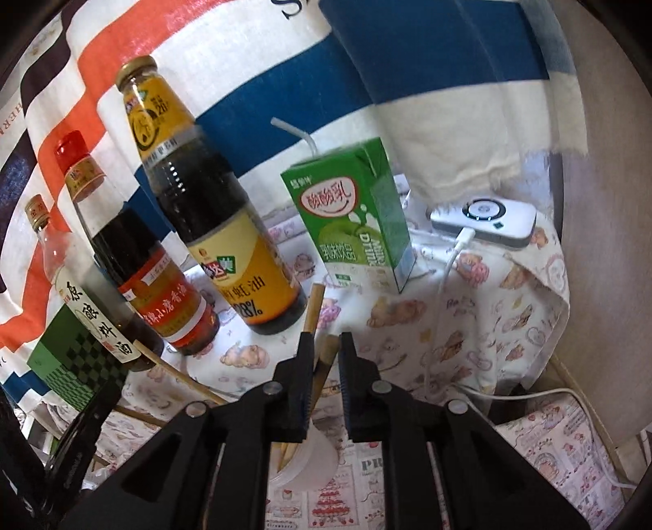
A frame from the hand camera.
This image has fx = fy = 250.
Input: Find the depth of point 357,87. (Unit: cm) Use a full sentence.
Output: As far as I can tell, point 357,87 is 14.0 centimeters from the camera.
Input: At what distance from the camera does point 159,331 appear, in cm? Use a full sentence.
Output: As far as I can tell, point 159,331 is 20.0 centimeters from the camera.
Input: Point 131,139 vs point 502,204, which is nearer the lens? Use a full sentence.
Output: Checking point 131,139 against point 502,204, the one with less depth is point 131,139.
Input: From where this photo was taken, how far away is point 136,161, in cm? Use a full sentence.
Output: Looking through the camera, point 136,161 is about 14.0 centimeters away.
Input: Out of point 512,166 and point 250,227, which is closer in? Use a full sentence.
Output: Of point 512,166 and point 250,227, the lower depth value goes to point 512,166.
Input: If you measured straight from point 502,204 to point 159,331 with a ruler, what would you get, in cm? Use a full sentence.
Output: The 3D distance between point 502,204 and point 159,331 comes to 34.2 centimeters.
